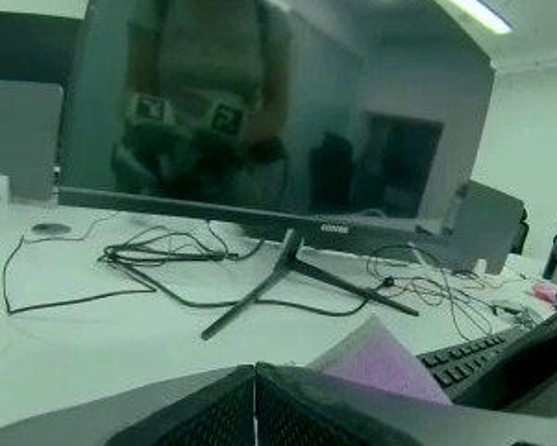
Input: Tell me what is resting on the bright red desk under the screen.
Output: The desk is white, not red, and black cables are lying on it under the screen.
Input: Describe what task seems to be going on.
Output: It looks like the gripper is using a purple cloth at a computer desk, perhaps to wipe the desk or screen.
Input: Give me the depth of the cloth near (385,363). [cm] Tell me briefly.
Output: Depth: 9.8 cm.
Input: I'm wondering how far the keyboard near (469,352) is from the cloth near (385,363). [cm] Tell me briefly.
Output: I get 25.4 cm.
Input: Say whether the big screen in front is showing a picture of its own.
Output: No, the screen looks dark and only shows reflections.
